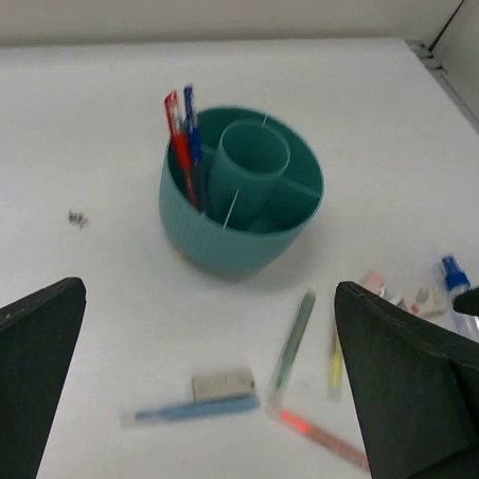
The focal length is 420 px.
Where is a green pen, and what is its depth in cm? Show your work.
Pixel: (291, 348)
Endpoints: (276, 389), (312, 291)
Size in pixels = sqrt((312 - 276)^2 + (389 - 291)^2) = 104 px
Actual size ≈ 10.6 cm
Depth = focal length * actual size / size in pixels = 420 * 10.6 / 104 = 42.8 cm
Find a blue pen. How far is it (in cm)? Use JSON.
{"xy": [192, 122], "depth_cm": 35.8}
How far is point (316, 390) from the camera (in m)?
0.384
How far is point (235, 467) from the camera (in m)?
0.336
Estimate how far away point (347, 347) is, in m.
0.135
